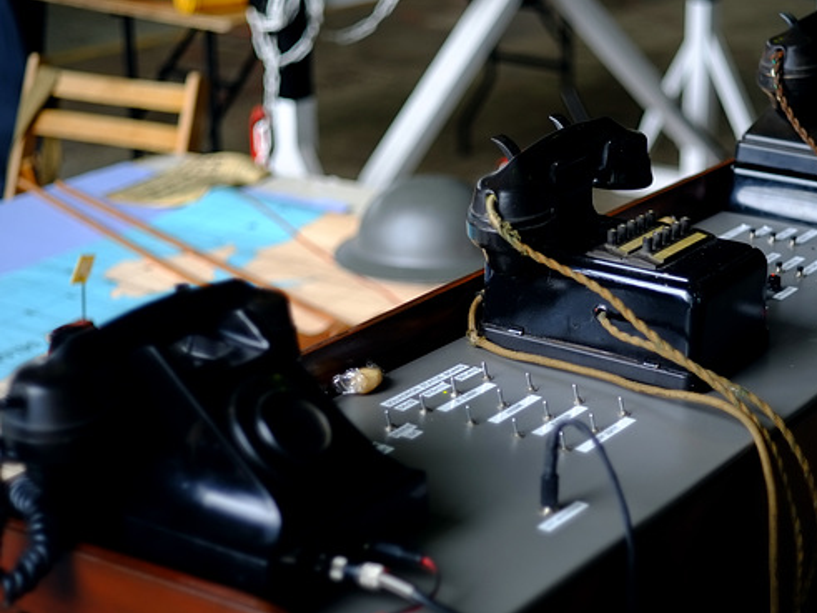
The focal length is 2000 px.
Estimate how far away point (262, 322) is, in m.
1.329
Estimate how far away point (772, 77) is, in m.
1.930
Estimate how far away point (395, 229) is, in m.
2.434
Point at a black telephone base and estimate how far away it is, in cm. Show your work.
Pixel: (654, 292)
Opposite edges: (481, 315), (764, 302)
Apparent size = √((764 − 481)² + (315 − 302)²) = 283 px
True size ≈ 22.3 cm
Depth = focal length × true size ÷ apparent size = 2000 × 22.3 ÷ 283 = 157.6 cm
